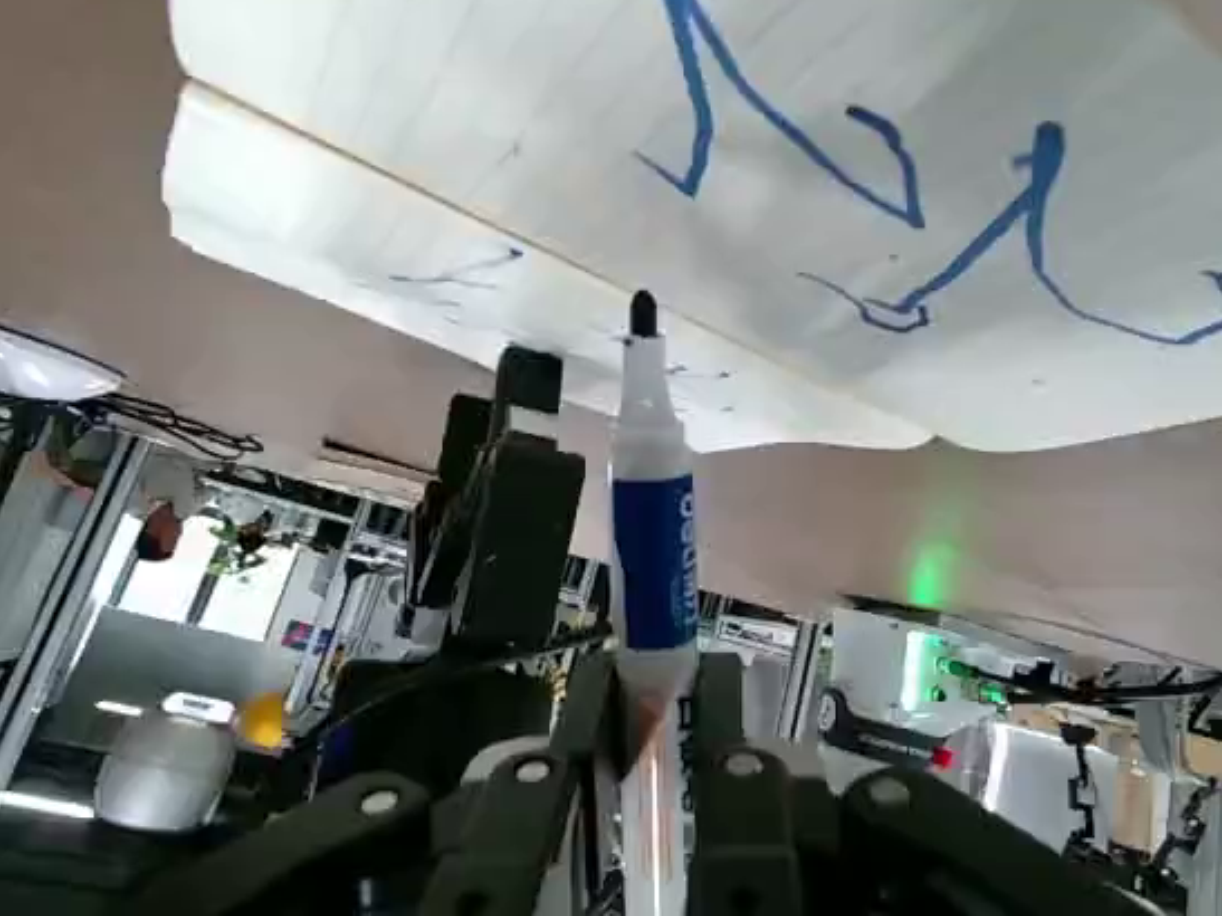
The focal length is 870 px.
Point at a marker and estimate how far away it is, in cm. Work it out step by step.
Position in the image: (653, 497)
Edge pixels: (615, 603), (695, 603)
Apparent size = 695 - 615 = 80 px
Real size ≈ 1.3 cm
Depth = focal length * real size / apparent size = 870 * 1.3 / 80 = 14.1 cm
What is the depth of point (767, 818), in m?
0.097
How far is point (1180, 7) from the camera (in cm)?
9.8
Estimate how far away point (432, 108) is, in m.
0.156
